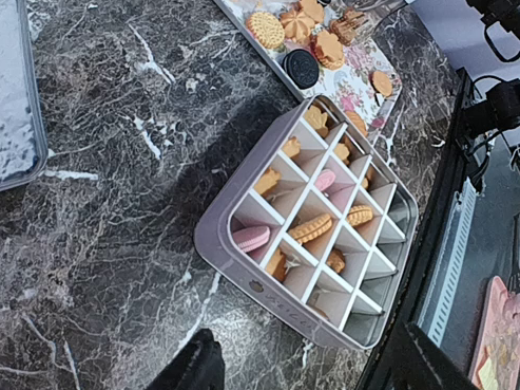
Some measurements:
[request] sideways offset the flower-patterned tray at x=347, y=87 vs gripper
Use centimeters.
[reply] right by 5.8
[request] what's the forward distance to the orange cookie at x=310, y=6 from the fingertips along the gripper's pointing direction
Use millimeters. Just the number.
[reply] 425
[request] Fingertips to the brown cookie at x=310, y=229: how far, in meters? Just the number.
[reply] 0.203
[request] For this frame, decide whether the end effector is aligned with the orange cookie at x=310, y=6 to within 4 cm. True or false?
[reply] false
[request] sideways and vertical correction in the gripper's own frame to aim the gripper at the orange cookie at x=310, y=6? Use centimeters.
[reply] right by 0.9 and up by 7.7
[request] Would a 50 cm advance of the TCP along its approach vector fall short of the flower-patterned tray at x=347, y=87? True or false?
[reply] false
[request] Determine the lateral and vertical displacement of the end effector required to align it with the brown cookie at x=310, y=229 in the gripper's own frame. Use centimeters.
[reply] right by 0.5 and down by 9.2
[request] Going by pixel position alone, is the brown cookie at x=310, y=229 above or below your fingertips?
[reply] above
